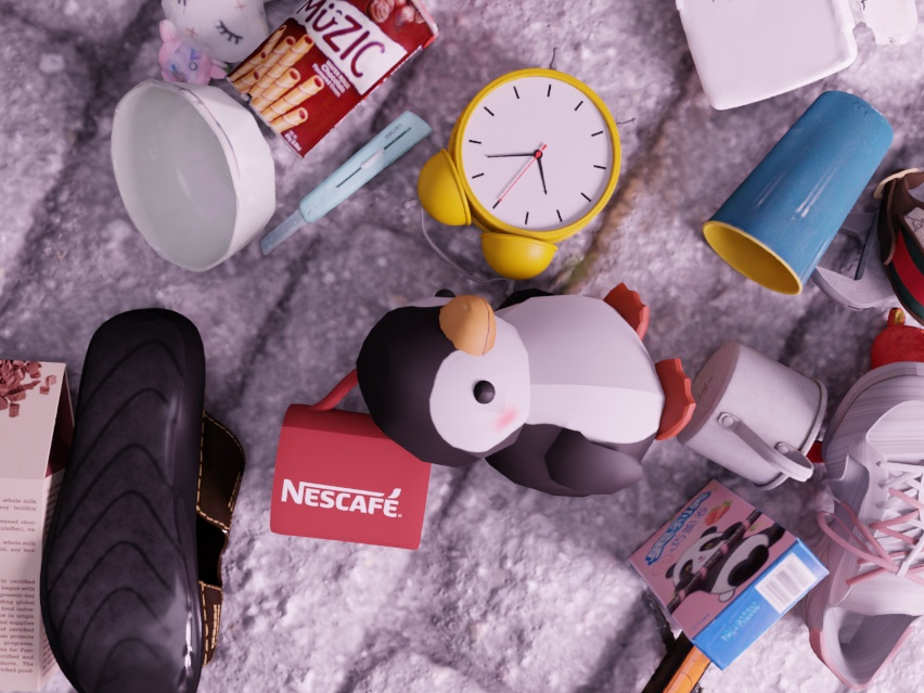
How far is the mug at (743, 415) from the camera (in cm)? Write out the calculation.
Edge pixels: (691, 385), (813, 446)
Real size ≈ 9.1 cm
Apparent size = √((813 − 691)² + (446 − 385)²) = 136 px
Focal length ≈ 1000 px
Depth = focal length × real size ÷ apparent size = 1000 × 9.1 ÷ 136 = 66.9 cm
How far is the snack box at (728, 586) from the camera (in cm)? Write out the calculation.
Edge pixels: (671, 628), (781, 525)
Real size ≈ 9.8 cm
Apparent size = √((781 − 671)² + (628 − 525)²) = 151 px
Depth = focal length × real size ÷ apparent size = 1000 × 9.8 ÷ 151 = 64.9 cm
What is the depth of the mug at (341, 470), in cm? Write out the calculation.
Edge pixels: (351, 370), (351, 542)
Real size ≈ 11.3 cm
Apparent size = 542 − 370 = 172 px
Depth = focal length × real size ÷ apparent size = 1000 × 11.3 ÷ 172 = 65.7 cm
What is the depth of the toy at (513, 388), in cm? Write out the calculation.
Edge pixels: (336, 388), (686, 375)
Real size ≈ 21.6 cm
Apparent size = √((686 − 336)² + (388 − 375)²) = 350 px
Depth = focal length × real size ÷ apparent size = 1000 × 21.6 ÷ 350 = 61.7 cm
